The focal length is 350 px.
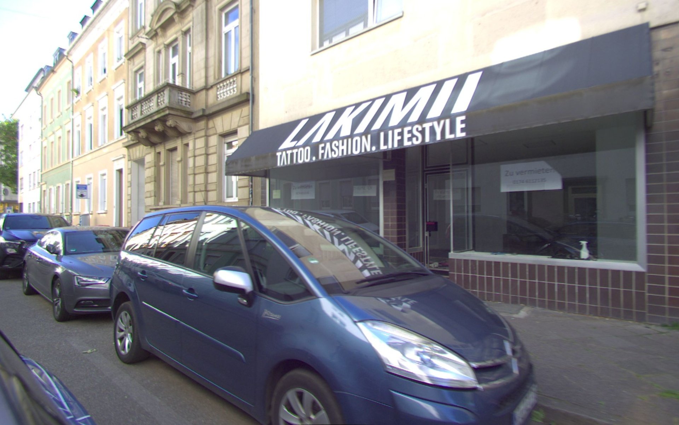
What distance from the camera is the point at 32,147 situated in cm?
3181

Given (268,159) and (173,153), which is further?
(173,153)

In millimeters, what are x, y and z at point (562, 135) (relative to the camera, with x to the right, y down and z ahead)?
(5210, -1671, 8048)

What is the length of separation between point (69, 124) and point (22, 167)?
17.9 m

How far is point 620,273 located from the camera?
180 inches

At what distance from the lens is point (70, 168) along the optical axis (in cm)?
2290

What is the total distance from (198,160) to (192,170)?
40 centimetres

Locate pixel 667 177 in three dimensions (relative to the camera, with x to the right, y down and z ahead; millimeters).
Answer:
(4070, -397, 4305)

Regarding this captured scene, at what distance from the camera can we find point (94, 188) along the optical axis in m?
19.3

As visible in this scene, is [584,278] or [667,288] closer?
[667,288]

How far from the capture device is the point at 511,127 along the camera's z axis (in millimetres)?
4373

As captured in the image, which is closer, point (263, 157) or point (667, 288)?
point (667, 288)

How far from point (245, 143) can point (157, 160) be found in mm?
5867

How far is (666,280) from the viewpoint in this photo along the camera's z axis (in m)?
4.28

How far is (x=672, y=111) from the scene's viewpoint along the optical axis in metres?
4.16

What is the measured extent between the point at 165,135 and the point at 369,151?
10.3m

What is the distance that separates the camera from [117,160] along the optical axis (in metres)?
17.1

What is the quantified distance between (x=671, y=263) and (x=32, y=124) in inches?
1680

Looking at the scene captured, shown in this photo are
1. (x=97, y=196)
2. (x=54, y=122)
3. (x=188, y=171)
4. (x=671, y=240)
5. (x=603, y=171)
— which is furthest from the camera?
(x=54, y=122)

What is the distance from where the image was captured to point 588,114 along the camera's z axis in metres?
3.85

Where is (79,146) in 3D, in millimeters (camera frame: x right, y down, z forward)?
(-16020, -3990, 22222)

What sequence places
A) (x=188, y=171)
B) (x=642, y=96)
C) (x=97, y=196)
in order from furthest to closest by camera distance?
(x=97, y=196), (x=188, y=171), (x=642, y=96)

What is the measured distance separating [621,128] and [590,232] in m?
8.37
